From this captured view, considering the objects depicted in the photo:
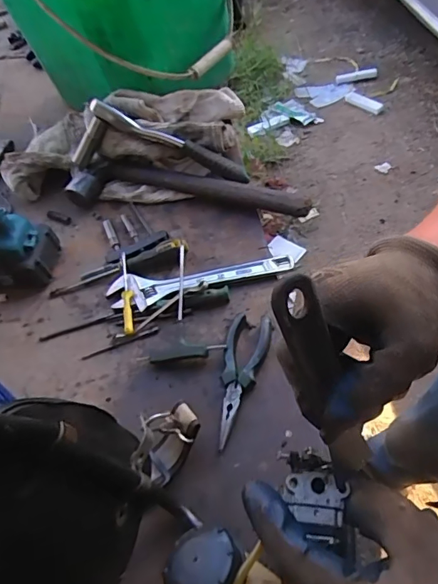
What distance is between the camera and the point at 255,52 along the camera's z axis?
7.715 ft

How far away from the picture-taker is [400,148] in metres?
1.84

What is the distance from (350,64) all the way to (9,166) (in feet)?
6.73

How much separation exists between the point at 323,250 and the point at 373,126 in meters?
0.75

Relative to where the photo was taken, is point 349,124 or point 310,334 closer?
point 310,334

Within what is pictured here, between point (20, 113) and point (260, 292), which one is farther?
point (20, 113)

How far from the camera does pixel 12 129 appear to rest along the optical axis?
93.5 centimetres

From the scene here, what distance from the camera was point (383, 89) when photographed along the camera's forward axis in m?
2.10

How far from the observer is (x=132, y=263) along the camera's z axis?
2.143 ft

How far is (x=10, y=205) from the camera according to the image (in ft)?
2.58

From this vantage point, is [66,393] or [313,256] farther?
[313,256]

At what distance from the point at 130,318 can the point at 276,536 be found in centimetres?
40.1

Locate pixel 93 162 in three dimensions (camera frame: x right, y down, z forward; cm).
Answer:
(-18.7, -20.2, 75.7)

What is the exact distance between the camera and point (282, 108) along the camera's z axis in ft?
7.07

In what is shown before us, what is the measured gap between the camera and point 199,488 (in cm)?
49.3

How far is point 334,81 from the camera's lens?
2.20m

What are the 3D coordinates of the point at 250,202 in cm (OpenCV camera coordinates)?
(5.1, -12.9, 66.8)

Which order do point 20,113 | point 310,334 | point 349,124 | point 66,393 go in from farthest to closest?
point 349,124, point 20,113, point 66,393, point 310,334

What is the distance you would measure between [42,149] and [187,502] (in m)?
0.60

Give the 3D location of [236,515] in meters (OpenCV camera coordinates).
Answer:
(0.022, 0.224, 0.470)

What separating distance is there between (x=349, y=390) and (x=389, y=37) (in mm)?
2708

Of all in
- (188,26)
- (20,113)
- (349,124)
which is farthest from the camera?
(349,124)

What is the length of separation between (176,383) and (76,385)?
0.12 meters
